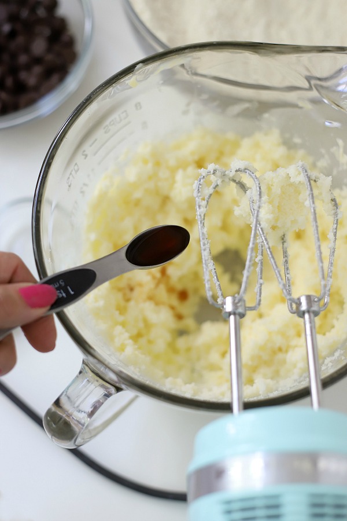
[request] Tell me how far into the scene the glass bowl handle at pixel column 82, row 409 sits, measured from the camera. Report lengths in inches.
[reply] Approx. 21.9 in
